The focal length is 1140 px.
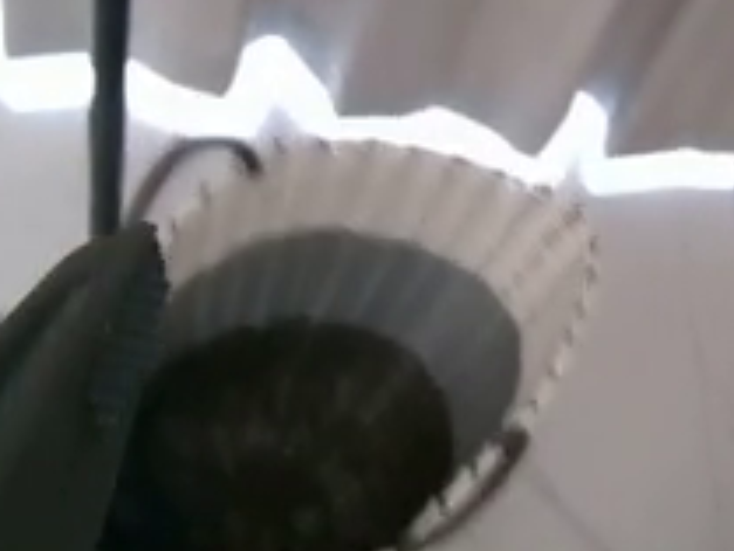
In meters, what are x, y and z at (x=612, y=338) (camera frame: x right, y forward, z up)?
(0.317, 1.445, -0.082)

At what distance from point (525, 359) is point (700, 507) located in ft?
1.543

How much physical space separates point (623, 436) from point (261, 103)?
0.629 metres

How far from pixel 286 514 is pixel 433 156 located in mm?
464

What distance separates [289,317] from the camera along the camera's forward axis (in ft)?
3.837

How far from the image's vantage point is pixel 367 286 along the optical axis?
3.708 ft

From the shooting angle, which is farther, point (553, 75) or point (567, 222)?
point (553, 75)

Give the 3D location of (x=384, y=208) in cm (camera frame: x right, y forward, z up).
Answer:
(1.6, 102.6, 6.0)

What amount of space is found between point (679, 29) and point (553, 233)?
1.737 ft

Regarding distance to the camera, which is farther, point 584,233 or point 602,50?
point 602,50

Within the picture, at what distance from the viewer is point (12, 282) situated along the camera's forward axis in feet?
4.279

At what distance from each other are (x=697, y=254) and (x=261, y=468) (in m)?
0.686

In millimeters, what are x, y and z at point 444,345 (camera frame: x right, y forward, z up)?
(80, 1169, -72)

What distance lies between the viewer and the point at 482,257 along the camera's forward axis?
106.8 cm

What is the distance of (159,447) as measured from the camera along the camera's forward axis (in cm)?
120.3

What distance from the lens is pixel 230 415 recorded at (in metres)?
1.232

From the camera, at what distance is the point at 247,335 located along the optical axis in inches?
45.97

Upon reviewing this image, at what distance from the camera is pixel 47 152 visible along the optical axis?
1.399m

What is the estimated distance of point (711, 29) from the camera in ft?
4.589

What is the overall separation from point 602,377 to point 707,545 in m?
0.243
